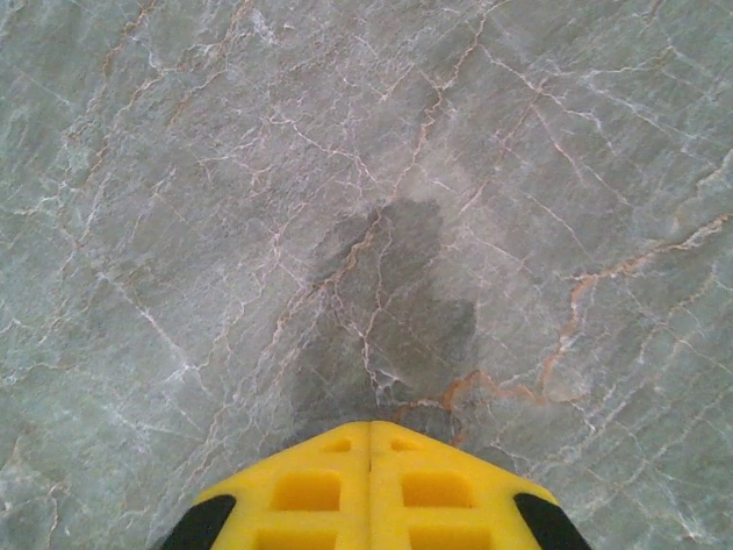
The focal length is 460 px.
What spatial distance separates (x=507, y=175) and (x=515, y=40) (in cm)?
3.7

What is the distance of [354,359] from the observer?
13.5 cm

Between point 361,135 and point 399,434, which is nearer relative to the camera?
point 399,434

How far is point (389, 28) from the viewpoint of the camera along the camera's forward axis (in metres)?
0.13

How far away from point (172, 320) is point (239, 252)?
0.03m

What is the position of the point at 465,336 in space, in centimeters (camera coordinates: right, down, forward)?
(2.9, 1.8, 13.3)

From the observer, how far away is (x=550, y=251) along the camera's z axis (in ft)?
0.42

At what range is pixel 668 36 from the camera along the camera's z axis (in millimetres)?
123

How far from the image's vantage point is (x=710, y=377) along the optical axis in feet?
0.43

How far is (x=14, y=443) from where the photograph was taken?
142 millimetres

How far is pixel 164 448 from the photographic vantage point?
140mm

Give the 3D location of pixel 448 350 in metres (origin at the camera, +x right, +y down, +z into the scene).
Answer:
(0.024, 0.022, 0.133)

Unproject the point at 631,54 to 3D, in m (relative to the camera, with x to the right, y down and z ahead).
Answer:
(0.074, -0.062, 0.124)

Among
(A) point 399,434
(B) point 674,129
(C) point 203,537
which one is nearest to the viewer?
(C) point 203,537

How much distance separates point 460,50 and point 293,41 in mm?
47

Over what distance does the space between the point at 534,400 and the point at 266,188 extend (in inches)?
3.95

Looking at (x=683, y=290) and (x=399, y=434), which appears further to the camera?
(x=683, y=290)

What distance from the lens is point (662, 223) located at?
127mm

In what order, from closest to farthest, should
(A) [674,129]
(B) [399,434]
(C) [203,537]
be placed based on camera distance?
(C) [203,537] < (B) [399,434] < (A) [674,129]

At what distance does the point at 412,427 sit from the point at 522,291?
5.2cm

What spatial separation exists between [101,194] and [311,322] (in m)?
0.07

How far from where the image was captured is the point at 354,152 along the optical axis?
0.427ft

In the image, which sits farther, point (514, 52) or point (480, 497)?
point (514, 52)
